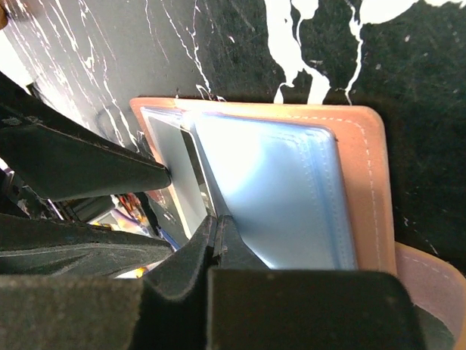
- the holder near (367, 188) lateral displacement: 0.041m to the right
